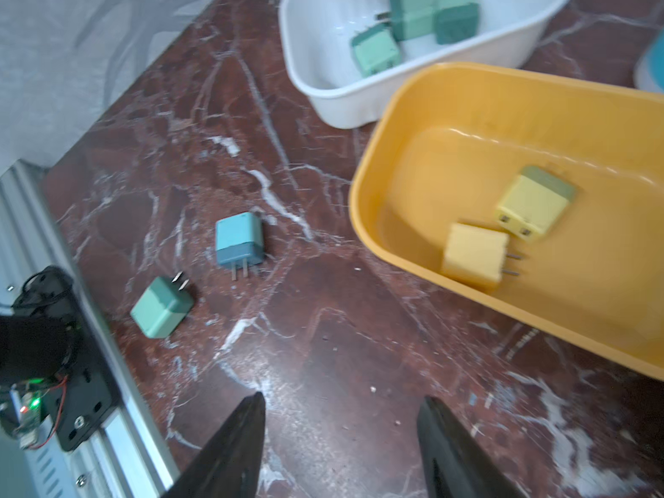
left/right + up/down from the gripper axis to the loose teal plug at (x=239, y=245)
0.099 m left, then 0.036 m down

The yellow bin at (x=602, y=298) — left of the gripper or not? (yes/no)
no

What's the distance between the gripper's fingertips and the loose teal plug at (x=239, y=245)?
0.214 m

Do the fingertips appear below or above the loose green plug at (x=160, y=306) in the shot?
below

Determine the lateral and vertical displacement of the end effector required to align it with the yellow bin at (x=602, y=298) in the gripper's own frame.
0.198 m right, then 0.042 m down

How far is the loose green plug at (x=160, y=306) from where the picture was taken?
0.281 m

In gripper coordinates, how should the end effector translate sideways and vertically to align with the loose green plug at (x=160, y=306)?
0.177 m left, then 0.088 m down

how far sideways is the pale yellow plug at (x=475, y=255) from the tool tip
0.104 m right

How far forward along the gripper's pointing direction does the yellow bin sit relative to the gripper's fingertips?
0.116 m

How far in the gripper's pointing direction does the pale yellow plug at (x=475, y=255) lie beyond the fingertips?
0.132 m

